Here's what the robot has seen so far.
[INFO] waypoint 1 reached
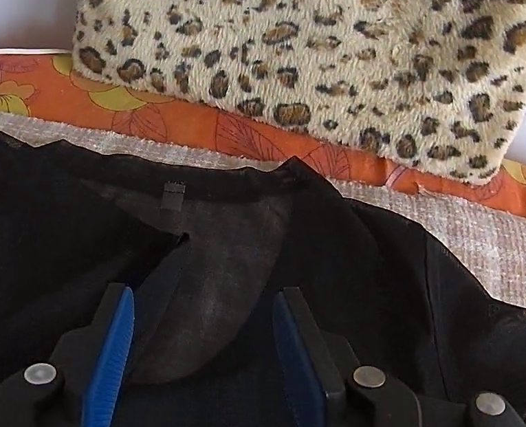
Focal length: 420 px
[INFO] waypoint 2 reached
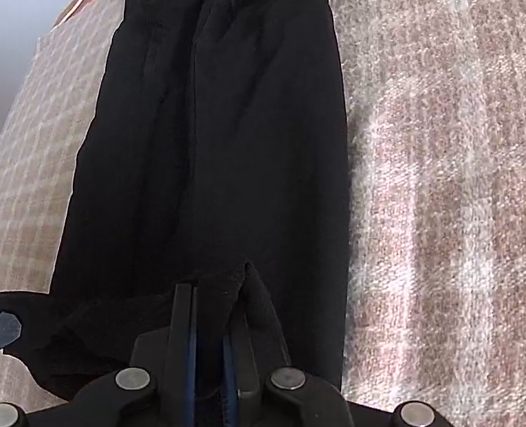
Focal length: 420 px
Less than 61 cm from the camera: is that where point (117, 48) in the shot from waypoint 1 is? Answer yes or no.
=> yes
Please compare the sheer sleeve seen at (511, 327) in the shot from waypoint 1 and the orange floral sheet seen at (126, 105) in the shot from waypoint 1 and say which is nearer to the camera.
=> the sheer sleeve
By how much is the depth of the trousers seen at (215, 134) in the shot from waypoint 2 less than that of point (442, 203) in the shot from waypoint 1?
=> 9.4 cm
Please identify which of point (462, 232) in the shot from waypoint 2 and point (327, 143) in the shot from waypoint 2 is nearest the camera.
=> point (462, 232) in the shot from waypoint 2
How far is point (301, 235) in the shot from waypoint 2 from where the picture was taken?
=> about 15.9 cm
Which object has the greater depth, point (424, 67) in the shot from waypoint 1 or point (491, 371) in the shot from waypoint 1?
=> point (424, 67) in the shot from waypoint 1
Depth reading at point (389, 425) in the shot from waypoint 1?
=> about 7.1 cm
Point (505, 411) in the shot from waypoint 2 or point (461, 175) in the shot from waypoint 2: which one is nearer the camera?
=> point (505, 411) in the shot from waypoint 2
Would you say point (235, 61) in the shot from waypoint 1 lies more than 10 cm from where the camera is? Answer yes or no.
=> yes
